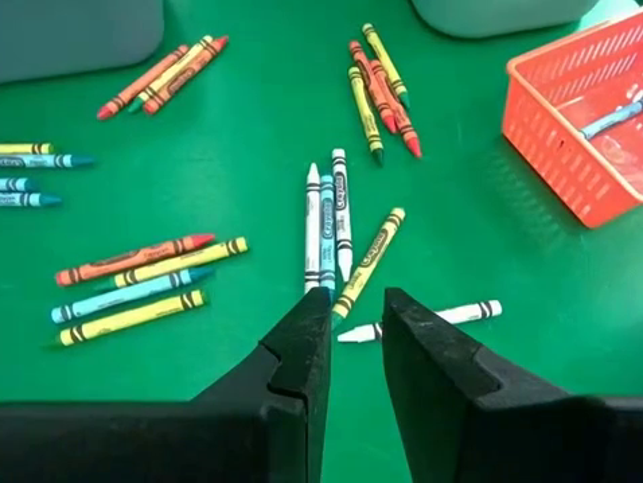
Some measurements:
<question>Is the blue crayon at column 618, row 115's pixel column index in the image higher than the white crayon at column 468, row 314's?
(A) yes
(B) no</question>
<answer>(A)</answer>
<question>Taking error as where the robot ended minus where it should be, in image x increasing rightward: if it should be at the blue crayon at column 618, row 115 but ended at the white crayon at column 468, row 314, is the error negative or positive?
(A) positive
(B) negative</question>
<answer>(B)</answer>
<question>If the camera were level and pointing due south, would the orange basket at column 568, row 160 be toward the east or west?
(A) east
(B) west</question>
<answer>(B)</answer>
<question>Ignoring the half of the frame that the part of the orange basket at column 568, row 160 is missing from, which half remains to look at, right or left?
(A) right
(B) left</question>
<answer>(A)</answer>
